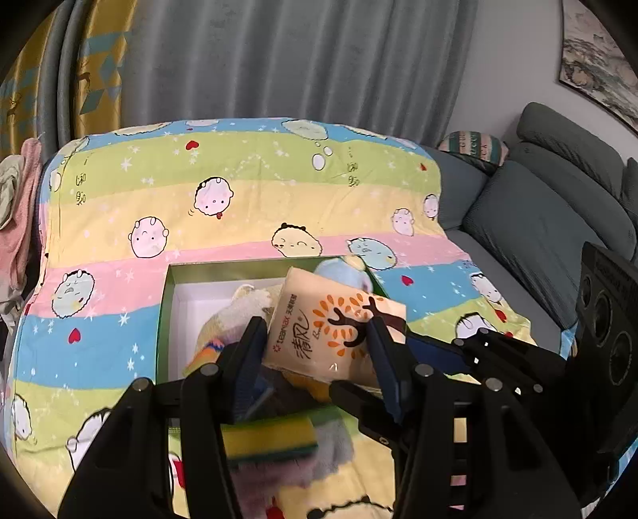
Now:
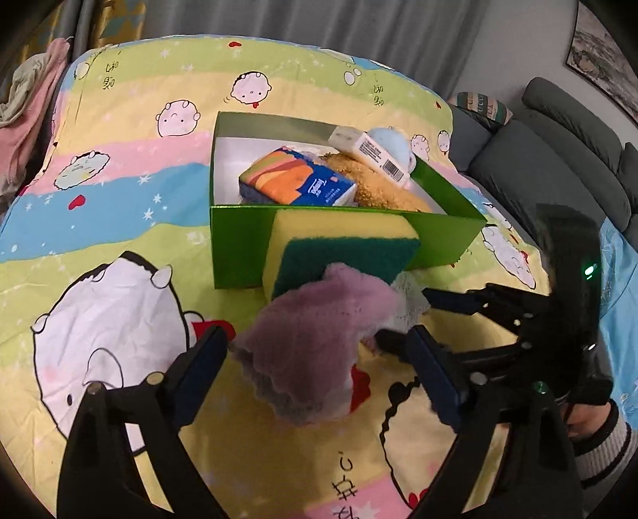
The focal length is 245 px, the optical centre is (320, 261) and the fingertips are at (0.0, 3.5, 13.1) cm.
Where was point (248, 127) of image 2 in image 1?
[201, 274]
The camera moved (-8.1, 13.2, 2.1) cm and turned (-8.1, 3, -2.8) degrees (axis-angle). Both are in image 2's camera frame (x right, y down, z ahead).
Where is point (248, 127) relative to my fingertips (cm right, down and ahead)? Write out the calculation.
In image 1: (201, 274)
Lens distortion: too large to triangulate
Depth ≈ 25.9 cm
Right of the camera ≈ -8.8 cm
Down from the camera ≈ -16.3 cm
Offset = (right, down, depth) − fingertips = (-8.8, -16.3, 25.9) − (0.0, 3.5, 13.1) = (-8.8, -19.8, 12.8) cm
Is that point where the fingertips would close? no
